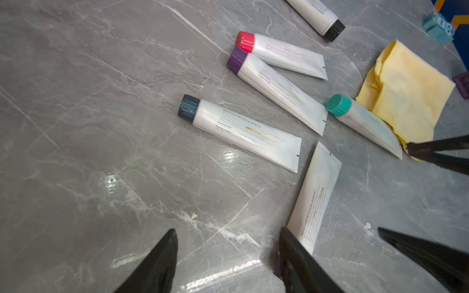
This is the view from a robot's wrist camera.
<question>Compared with the purple cap seen at (235, 62), does the tube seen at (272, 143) have more room between it and the photo's top edge?</question>
<answer>yes</answer>
<question>Which way should the wrist camera pan, left or right, to bring the yellow cloth seen at (406, 90) to the middle of the image?</question>
<answer>right</answer>
